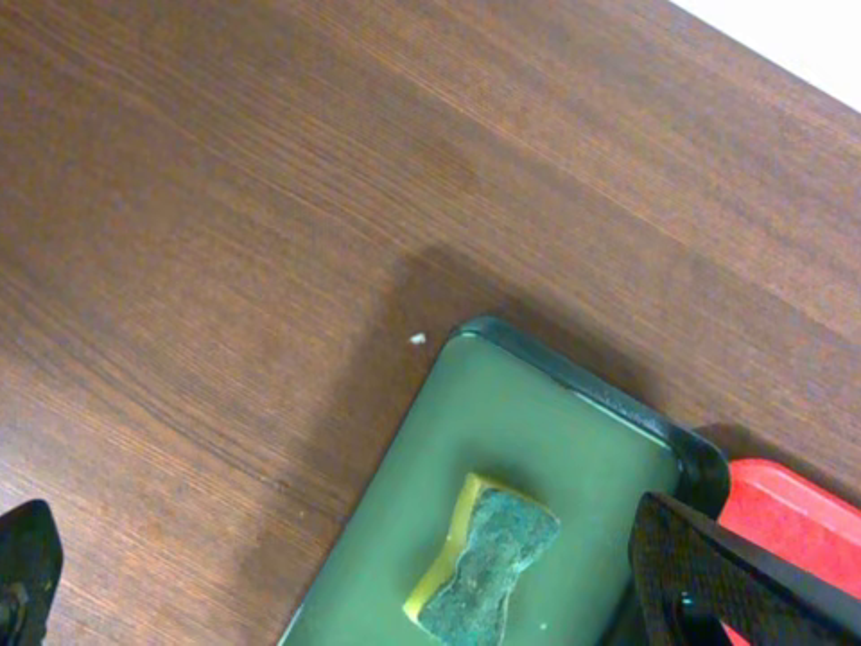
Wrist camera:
The remaining forward travel before the fingers are even with the sponge is 182 millimeters.
The TCP must translate sideways to align with the sponge, by 91 millimeters to the right.
